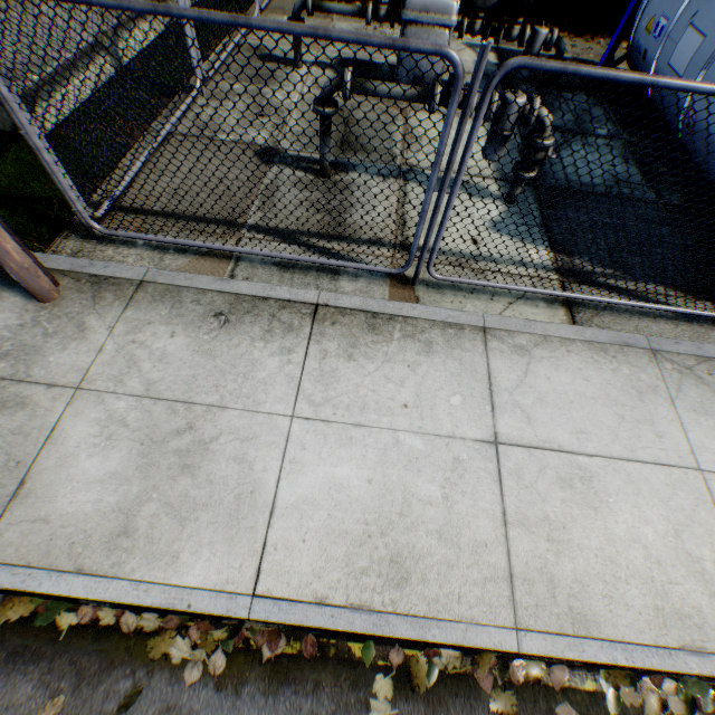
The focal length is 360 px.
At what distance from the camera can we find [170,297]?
3805mm

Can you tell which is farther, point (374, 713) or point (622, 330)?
point (622, 330)

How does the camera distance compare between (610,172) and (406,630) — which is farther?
(610,172)

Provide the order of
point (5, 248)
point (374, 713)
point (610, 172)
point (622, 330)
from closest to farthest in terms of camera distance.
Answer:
point (374, 713) → point (5, 248) → point (622, 330) → point (610, 172)

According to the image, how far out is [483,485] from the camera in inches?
119

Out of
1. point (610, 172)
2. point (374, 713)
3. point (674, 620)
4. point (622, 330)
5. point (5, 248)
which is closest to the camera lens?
point (374, 713)

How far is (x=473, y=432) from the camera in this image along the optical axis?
10.7 ft

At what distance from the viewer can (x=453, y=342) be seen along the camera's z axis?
3795mm

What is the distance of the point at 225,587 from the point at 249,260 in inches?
127

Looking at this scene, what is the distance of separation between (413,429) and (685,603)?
2.35 metres

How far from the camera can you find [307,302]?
3926mm

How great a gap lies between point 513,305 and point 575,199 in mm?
2652

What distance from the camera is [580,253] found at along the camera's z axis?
4.75 metres

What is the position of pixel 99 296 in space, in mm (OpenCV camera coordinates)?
(-2693, -637, 3738)

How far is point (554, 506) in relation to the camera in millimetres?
2977

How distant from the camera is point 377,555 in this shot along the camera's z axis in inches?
106

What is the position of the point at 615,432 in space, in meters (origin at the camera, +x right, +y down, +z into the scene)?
(2.44, 0.71, 3.38)

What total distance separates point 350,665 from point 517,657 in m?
1.21

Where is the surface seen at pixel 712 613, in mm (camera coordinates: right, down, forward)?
(2635, 1905, 2656)

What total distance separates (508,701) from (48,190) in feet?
23.3

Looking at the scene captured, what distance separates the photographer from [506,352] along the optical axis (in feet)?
12.4

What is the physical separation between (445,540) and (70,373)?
3560 millimetres

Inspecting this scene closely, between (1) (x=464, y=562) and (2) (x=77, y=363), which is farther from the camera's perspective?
(2) (x=77, y=363)
